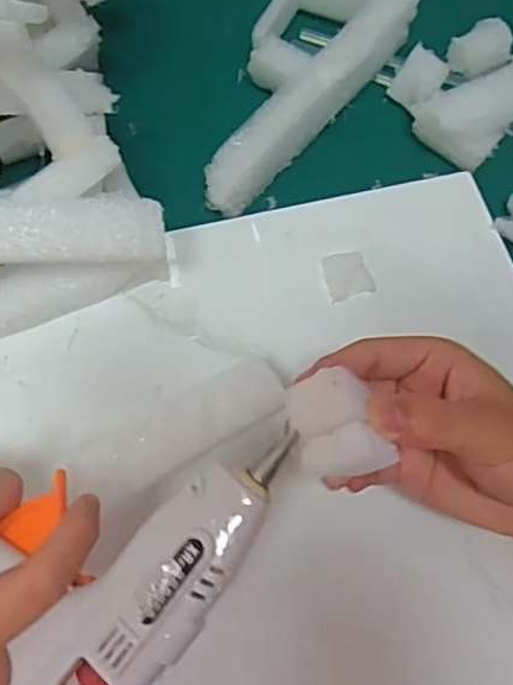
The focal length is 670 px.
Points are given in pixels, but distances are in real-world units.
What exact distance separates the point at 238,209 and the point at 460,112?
152mm

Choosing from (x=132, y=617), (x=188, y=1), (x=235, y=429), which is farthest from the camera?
(x=188, y=1)

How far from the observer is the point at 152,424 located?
0.325 m

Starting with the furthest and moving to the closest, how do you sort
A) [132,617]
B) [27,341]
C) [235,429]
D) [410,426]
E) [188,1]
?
1. [188,1]
2. [27,341]
3. [235,429]
4. [410,426]
5. [132,617]

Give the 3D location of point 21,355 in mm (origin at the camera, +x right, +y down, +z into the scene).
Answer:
(-132, 7, 374)

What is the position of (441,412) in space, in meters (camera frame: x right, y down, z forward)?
(0.072, 0.027, 0.269)

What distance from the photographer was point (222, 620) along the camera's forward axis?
0.346 meters

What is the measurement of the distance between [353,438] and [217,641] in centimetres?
15.6

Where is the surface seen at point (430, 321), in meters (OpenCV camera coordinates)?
(0.102, -0.013, 0.401)

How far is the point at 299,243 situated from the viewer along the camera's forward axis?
411 millimetres

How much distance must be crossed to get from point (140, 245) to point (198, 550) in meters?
0.158

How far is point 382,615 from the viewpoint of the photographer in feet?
1.133

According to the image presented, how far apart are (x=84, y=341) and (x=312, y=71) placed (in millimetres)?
218

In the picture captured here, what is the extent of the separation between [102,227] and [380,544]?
21.1 cm

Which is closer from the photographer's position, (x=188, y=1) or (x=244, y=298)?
(x=244, y=298)

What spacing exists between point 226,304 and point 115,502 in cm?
13.9

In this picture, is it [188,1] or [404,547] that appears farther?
[188,1]

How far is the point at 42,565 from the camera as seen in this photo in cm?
23.7

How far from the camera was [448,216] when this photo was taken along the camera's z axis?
42.4 cm

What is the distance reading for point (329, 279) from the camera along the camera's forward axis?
15.92 inches

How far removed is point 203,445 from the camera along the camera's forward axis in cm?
32.2

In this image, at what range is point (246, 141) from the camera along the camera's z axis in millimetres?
398
